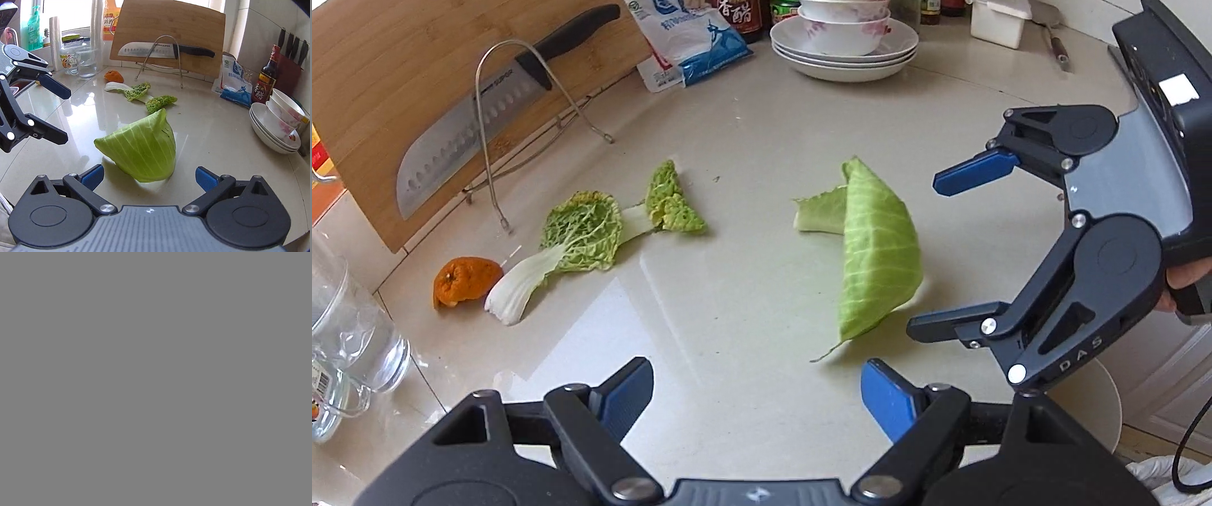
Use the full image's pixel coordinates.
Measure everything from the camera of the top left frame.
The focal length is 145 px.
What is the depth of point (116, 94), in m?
0.351
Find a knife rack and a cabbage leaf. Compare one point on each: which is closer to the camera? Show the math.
Knife rack: pixel (179, 53), depth ≈ 37.2 cm
Cabbage leaf: pixel (141, 149), depth ≈ 15.3 cm
Comparison: 15.3 < 37.2
Closer to the camera: cabbage leaf
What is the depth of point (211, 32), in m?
0.348
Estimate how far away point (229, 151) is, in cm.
24.2
